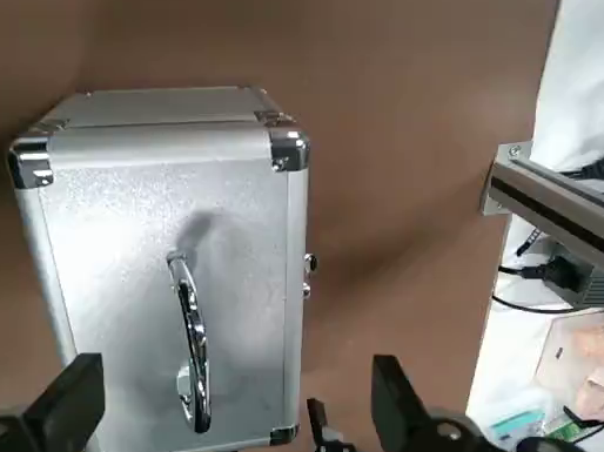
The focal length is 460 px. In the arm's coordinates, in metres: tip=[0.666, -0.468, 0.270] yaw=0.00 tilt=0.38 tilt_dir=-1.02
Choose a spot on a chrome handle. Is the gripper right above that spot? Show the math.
Chrome handle: pixel (194, 391)
Where the gripper would land: (212, 220)
Offset right in the picture: about -0.019 m
Offset up in the picture: about -0.080 m
Picture right, in the arm's axes = (cos(yaw), sin(yaw)) = (cos(0.00), sin(0.00)) = (1.000, 0.000)
Picture up, in the arm's axes = (-sin(yaw), cos(yaw)) = (0.000, 1.000)
Move = offset right * picture right + offset up * picture up = -0.019 * (1.000, 0.000) + (-0.080) * (0.000, 1.000) = (-0.019, -0.080) m
Target = tip + move = (0.666, -0.468) + (-0.019, -0.080) = (0.647, -0.548) m
Distance to move = sqrt((-0.019)^2 + (-0.080)^2) = 0.082 m
Lined up (within 0.02 m)? 0.082 >= 0.02, so no
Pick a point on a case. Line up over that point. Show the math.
Case: pixel (162, 197)
Where the gripper would land: (212, 220)
Offset right in the picture: about -0.025 m
Offset up in the picture: about 0.015 m
Picture right, in the arm's axes = (cos(yaw), sin(yaw)) = (cos(0.00), sin(0.00)) = (1.000, 0.000)
Picture up, in the arm's axes = (-sin(yaw), cos(yaw)) = (0.000, 1.000)
Move = offset right * picture right + offset up * picture up = -0.025 * (1.000, 0.000) + 0.015 * (0.000, 1.000) = (-0.025, 0.015) m
Target = tip + move = (0.666, -0.468) + (-0.025, 0.015) = (0.641, -0.453) m
Distance to move = sqrt((-0.025)^2 + 0.015^2) = 0.029 m
Lined up before the move (within 0.02 m)? 0.029 >= 0.02, so no
